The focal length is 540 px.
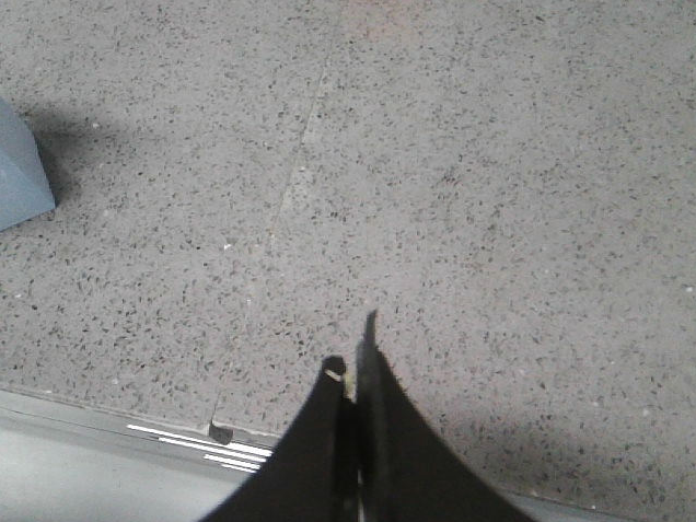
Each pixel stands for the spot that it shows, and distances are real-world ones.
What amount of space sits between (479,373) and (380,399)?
0.158m

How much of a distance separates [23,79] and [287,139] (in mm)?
173

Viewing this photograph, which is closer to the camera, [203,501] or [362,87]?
[203,501]

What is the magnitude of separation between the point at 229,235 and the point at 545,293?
157 millimetres

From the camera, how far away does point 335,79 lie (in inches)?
12.54

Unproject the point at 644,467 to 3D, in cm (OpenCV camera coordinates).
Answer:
(11.8, 8.2, 21.9)

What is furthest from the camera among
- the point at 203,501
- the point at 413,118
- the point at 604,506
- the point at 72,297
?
the point at 413,118

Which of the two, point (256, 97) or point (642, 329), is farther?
point (256, 97)

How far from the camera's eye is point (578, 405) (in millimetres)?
231

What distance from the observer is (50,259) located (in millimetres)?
273

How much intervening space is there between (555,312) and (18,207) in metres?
0.267

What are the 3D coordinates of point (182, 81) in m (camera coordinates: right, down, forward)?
(-0.100, -0.108, 0.323)

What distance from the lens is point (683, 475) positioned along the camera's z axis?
0.713 ft

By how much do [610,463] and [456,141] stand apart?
0.170m

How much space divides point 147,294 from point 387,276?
0.384 ft

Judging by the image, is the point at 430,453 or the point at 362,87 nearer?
the point at 430,453

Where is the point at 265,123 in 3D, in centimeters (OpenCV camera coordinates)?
(-4.7, -7.9, 30.6)

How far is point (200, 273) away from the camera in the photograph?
26.6 centimetres

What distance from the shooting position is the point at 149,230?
278 millimetres

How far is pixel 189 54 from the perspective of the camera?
0.333m

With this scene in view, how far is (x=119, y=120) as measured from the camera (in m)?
0.311

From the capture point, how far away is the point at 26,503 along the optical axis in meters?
0.241

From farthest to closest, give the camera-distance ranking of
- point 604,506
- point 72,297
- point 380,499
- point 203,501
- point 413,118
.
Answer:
point 413,118, point 72,297, point 203,501, point 604,506, point 380,499
